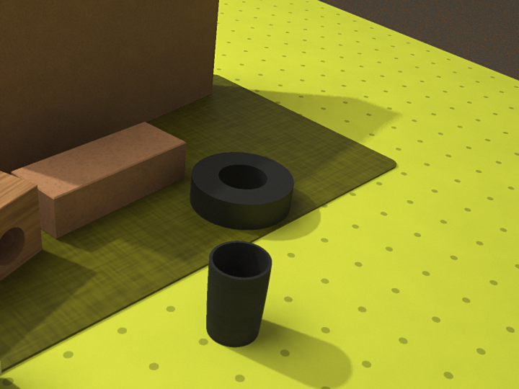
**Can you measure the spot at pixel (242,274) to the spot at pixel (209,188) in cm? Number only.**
9.1

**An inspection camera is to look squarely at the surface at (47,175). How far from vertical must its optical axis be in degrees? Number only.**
0

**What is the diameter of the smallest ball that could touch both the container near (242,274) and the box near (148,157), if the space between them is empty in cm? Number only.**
10.4

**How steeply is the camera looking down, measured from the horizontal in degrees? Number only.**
31

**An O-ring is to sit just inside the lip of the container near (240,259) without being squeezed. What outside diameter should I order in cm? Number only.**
2.7

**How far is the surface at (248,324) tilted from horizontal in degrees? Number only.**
87

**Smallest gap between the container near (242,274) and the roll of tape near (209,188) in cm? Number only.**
7.2

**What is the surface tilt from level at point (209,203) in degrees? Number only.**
90

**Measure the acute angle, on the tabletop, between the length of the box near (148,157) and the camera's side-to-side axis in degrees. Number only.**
52

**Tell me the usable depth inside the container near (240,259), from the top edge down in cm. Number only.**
4.1

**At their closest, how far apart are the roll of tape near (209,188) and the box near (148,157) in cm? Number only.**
1.2

